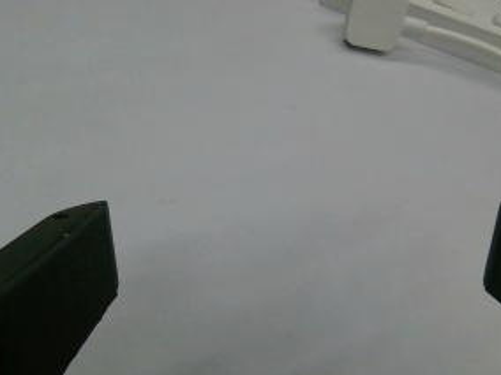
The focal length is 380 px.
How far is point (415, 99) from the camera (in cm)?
23.7
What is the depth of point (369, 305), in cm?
14.6
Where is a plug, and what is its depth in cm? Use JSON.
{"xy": [376, 27], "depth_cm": 24.9}
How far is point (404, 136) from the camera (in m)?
0.213
